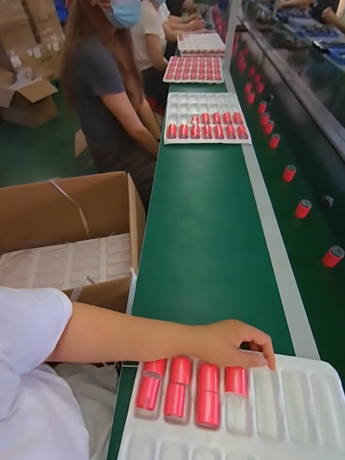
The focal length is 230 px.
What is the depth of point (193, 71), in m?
1.313
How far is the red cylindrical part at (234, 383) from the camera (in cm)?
36.7
